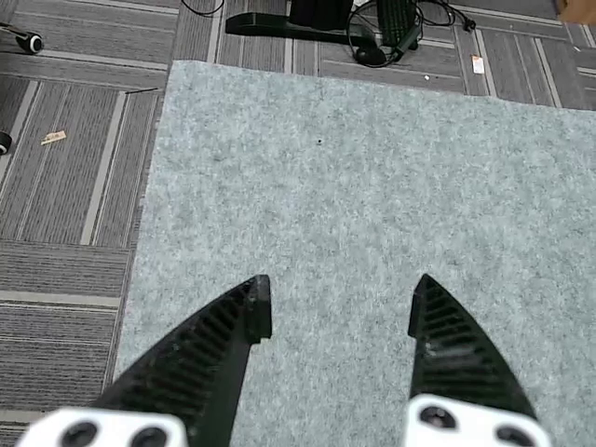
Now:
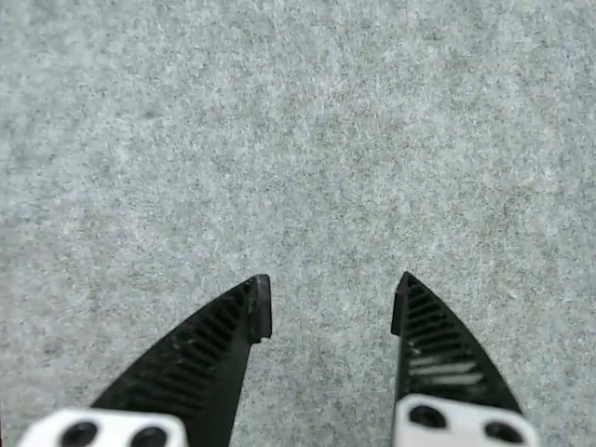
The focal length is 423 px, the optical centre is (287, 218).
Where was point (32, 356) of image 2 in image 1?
out of view
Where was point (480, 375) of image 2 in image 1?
on the gripper
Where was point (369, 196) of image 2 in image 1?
hidden
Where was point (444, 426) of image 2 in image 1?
on the gripper
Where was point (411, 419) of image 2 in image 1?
on the gripper
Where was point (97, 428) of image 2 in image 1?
on the gripper
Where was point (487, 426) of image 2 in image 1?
on the gripper
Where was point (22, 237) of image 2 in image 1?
hidden
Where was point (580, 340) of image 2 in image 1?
out of view
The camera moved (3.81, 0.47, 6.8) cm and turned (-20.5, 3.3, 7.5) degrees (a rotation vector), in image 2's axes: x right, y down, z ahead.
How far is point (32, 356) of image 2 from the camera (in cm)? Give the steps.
In image 1: out of view, so can't triangulate
Depth ~ 20.9 cm
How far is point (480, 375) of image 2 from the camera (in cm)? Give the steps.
In image 1: it moves with the camera, so can't triangulate
Depth ~ 8.7 cm
